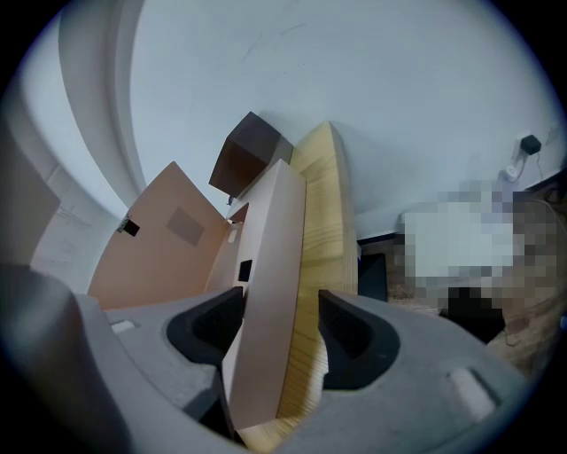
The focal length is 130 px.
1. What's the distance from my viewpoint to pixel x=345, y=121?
9.7 in.
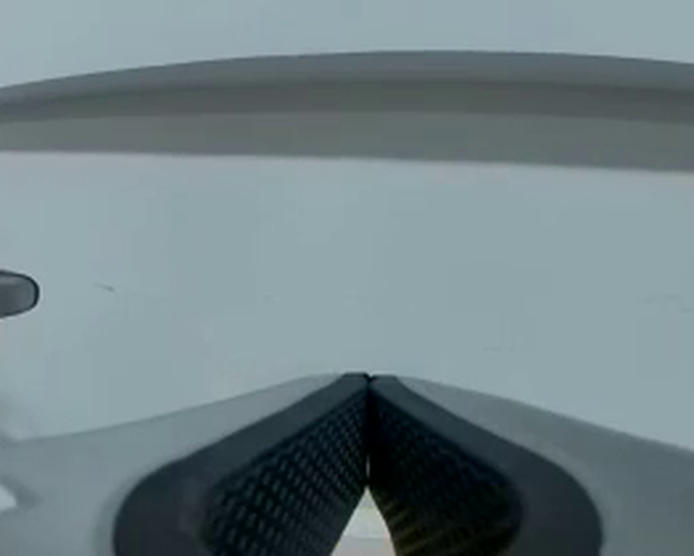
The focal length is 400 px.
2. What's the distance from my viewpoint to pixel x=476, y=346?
29.7 in.
